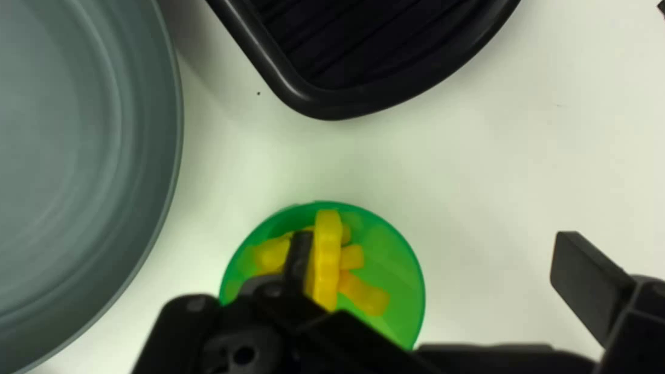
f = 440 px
[INFO] camera range to point (66, 367): 234mm.
[INFO] which farther point (360, 372) vs point (380, 90): Point (380, 90).
[INFO] measured depth of point (267, 144): 235mm.
[INFO] point (246, 190) depth value: 236mm.
[INFO] Euclidean point (246, 190)–point (380, 90): 87mm.
[INFO] closer: point (511, 174) or point (285, 92): Point (285, 92).
[INFO] d(point (360, 372), point (511, 174)): 203mm.
[INFO] point (267, 144) / point (285, 92) distance: 40mm.
